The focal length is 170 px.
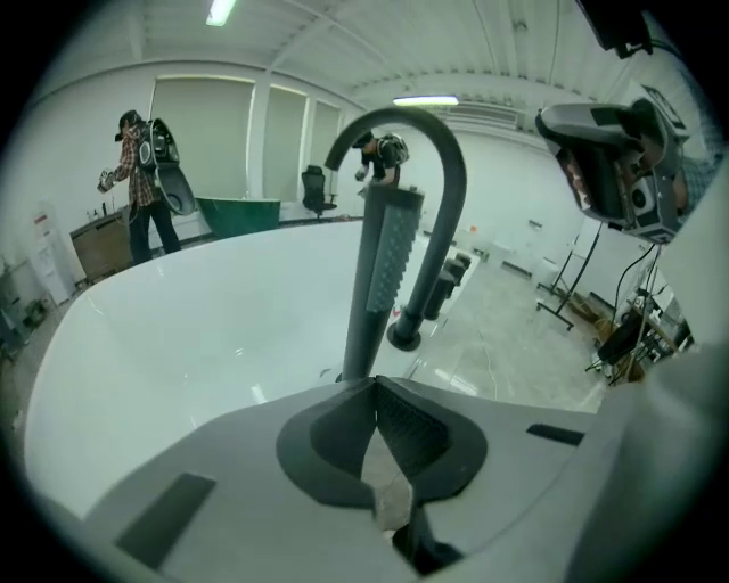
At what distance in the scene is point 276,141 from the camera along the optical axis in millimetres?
2275

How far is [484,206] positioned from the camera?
3.168 meters

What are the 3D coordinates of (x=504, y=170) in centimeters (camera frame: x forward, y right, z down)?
(258.1, 282.9, -251.2)

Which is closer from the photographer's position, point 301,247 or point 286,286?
point 286,286

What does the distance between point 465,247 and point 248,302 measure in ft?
12.919

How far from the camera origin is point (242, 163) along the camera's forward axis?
6.890 feet

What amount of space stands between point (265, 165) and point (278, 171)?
269 millimetres

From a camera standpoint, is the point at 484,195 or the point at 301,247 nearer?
the point at 301,247

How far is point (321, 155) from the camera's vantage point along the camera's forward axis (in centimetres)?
300.0

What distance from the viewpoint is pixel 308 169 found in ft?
9.222

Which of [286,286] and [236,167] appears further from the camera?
[236,167]

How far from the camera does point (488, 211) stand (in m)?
3.162

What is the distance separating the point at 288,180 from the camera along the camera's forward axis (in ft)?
9.386

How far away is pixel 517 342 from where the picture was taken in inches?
49.85

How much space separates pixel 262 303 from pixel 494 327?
1838 mm

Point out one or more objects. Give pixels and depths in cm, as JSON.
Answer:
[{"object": "black arched faucet", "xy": [443, 148], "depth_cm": 13.7}]

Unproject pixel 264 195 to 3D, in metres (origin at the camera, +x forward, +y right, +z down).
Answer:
(2.662, -1.908, -1.763)

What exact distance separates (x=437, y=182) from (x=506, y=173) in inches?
61.51
